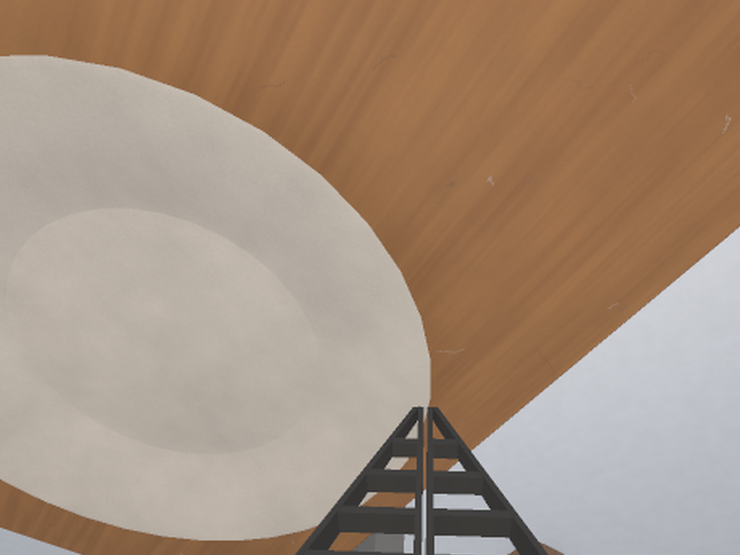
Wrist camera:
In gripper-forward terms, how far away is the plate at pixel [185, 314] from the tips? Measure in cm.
6.0 centimetres
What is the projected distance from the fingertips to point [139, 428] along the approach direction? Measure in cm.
5.9 centimetres
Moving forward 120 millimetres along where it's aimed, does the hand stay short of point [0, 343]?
no
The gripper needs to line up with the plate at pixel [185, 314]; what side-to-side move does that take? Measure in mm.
left by 110 millimetres
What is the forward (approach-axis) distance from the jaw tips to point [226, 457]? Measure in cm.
5.9 centimetres
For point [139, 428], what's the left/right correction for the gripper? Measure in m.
left by 0.156 metres
